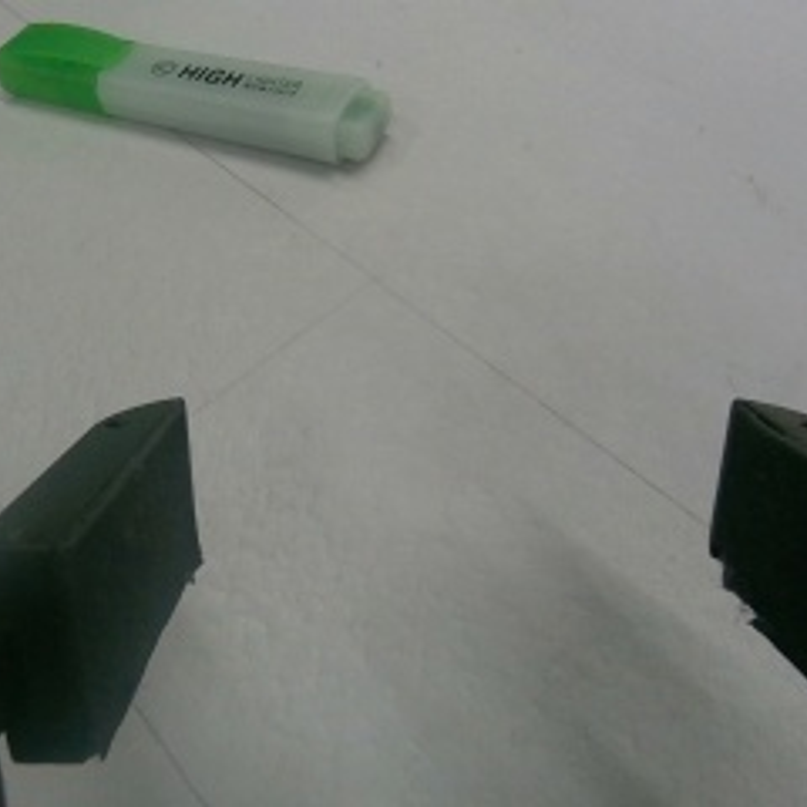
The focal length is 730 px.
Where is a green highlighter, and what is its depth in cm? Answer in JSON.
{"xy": [287, 109], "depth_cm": 18.8}
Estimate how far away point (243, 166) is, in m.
0.198
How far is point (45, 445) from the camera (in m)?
0.154
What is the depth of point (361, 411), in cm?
15.3
